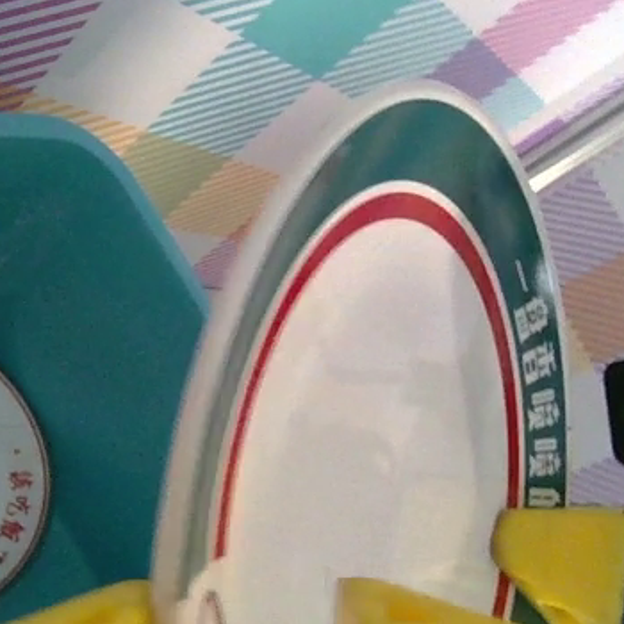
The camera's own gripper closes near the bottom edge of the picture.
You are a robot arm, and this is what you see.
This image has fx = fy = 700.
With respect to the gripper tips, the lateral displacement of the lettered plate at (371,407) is 29 mm right.
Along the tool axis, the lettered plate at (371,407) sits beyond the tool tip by 68 mm.
